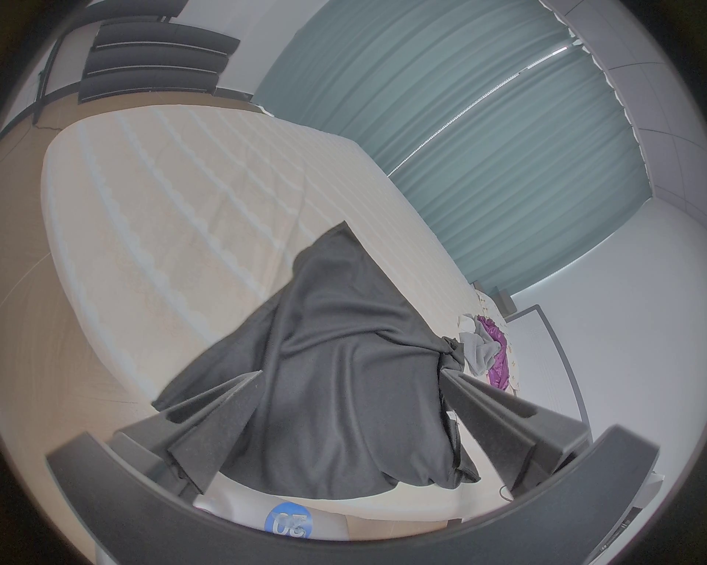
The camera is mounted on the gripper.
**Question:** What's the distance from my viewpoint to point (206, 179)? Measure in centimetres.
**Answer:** 21.7 cm

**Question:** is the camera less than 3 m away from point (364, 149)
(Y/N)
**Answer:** Y

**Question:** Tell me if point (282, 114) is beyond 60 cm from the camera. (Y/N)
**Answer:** Y

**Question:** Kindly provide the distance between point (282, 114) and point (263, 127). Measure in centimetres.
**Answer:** 161.7 cm

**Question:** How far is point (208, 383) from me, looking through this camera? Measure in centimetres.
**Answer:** 12.8 cm

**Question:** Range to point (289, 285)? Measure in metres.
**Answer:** 0.233 m

